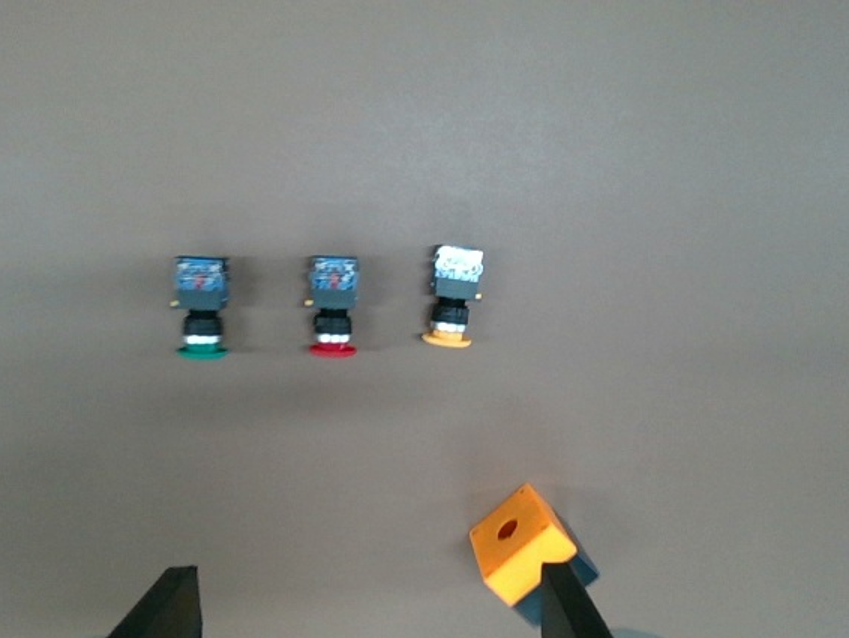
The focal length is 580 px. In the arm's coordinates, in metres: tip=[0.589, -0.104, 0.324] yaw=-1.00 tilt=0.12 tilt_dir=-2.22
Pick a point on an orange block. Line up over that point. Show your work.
Orange block: pixel (519, 536)
Where the gripper would land: (374, 344)
Error right in the picture ~ 0.114 m
Error up in the picture ~ -0.152 m
Picture right, in the arm's axes = (cos(yaw), sin(yaw)) = (cos(-1.00), sin(-1.00)) = (0.540, -0.841)
Picture up, in the arm's axes = (-sin(yaw), cos(yaw)) = (0.841, 0.540)
Move = error right * picture right + error up * picture up = 0.114 * (0.540, -0.841) + (-0.152) * (0.841, 0.540) = (-0.066, -0.178) m
Goal = tip + move = (0.589, -0.104) + (-0.066, -0.178) = (0.523, -0.282) m
Distance to move = sqrt((-0.066)**2 + (-0.178)**2) = 0.190 m
Lined up already (within 0.02 m)? 0.190 >= 0.02, so no
